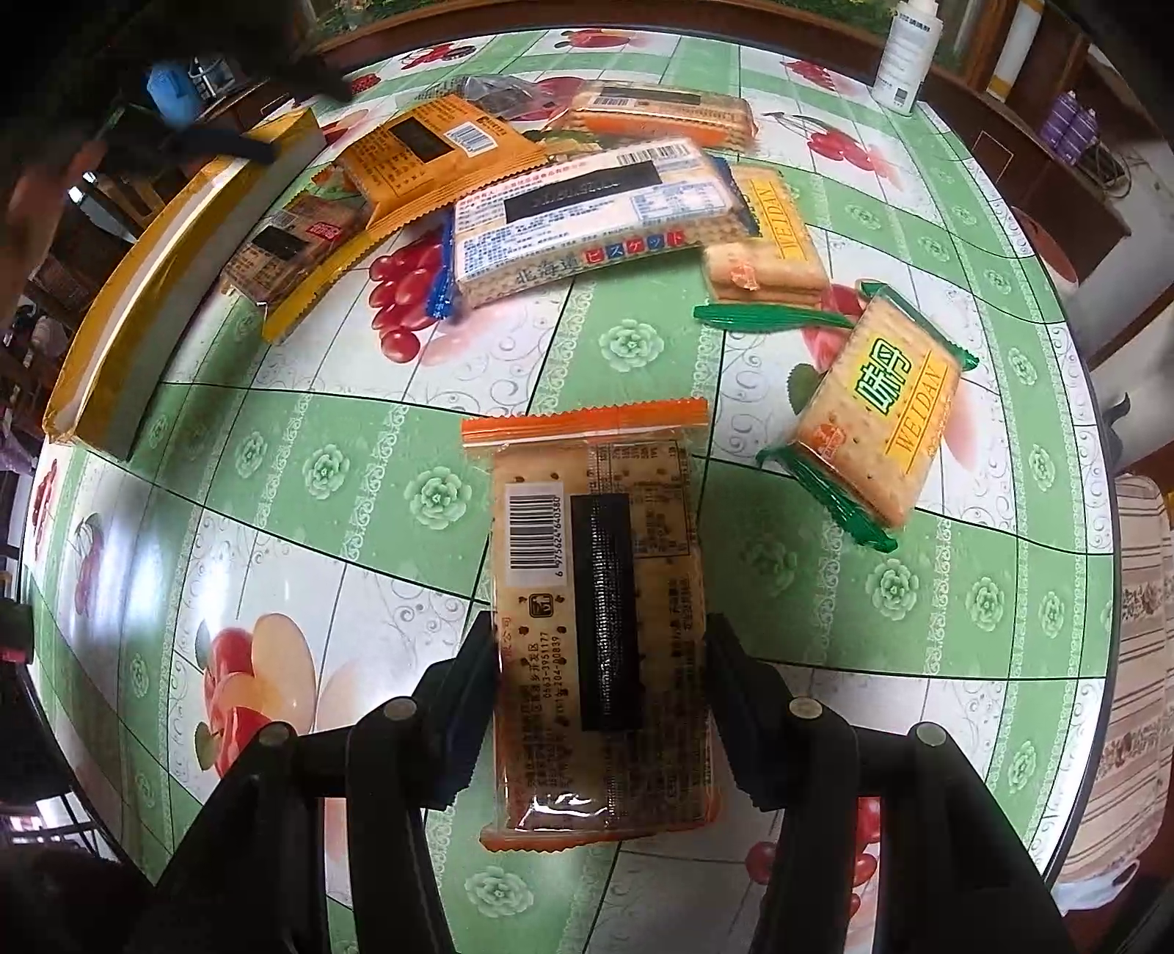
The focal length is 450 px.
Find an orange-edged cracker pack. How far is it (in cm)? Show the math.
Position in the image: (594, 617)
Edges: (496, 630), (703, 620)
Size in pixels = sqrt((703 - 496)^2 + (630 - 620)^2) = 207 px
Real size: about 4.9 cm
Depth = focal length * real size / size in pixels = 450 * 4.9 / 207 = 10.7 cm
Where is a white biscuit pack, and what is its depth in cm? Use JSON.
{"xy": [579, 221], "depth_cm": 12.7}
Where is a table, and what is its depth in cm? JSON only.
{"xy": [293, 469], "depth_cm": 13.8}
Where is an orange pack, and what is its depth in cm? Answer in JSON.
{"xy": [433, 157], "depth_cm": 13.7}
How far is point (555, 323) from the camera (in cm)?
14.9
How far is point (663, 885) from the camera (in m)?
0.098
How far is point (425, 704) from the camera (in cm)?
7.5
